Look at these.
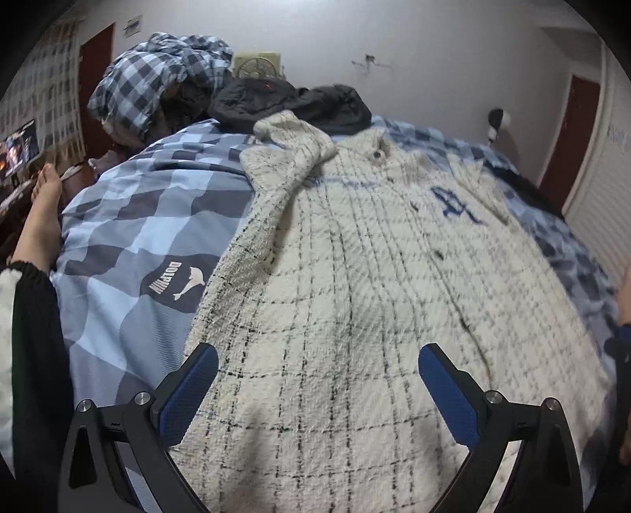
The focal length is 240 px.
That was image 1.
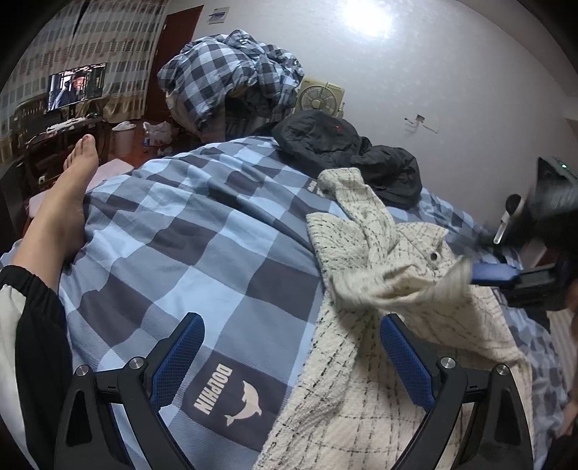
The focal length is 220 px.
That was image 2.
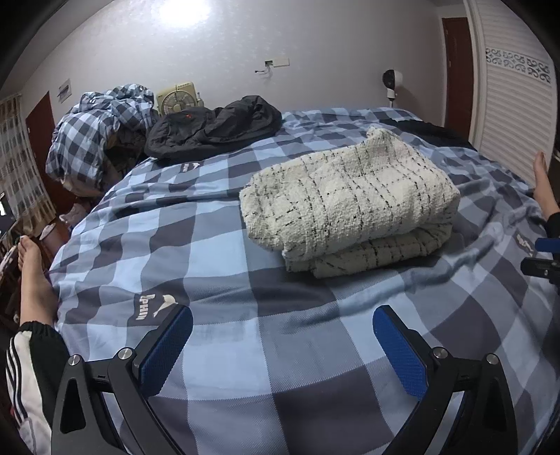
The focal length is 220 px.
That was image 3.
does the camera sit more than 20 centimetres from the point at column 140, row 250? Yes
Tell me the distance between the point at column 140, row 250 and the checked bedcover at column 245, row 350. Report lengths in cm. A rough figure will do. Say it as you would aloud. Twenty-six centimetres
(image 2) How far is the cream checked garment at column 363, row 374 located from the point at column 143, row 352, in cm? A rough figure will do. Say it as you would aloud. Twenty-two centimetres
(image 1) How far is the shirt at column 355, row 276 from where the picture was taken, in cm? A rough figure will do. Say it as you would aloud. Twenty-three centimetres
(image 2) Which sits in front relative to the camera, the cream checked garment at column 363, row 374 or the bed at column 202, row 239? The cream checked garment
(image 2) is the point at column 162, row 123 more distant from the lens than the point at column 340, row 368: Yes
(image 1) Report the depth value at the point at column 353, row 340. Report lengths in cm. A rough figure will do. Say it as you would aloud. Eighteen centimetres
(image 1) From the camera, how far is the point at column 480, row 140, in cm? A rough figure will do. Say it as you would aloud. One hundred eighty-three centimetres
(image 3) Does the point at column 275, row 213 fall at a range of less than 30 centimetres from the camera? Yes
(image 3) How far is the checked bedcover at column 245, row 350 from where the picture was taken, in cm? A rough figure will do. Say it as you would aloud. Eighteen centimetres
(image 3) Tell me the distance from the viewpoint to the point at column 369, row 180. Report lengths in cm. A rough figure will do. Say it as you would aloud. Twenty-three centimetres
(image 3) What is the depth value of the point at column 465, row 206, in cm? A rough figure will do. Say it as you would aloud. Thirty-one centimetres
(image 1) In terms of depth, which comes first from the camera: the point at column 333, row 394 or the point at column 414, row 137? The point at column 333, row 394
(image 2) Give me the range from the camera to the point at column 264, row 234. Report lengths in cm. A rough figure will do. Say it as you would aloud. Thirty-two centimetres
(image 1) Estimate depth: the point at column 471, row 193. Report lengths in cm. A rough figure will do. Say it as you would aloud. Forty-six centimetres
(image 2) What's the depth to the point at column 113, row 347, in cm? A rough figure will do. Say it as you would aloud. Fourteen centimetres
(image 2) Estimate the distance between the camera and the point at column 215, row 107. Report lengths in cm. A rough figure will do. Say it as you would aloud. One hundred nine centimetres
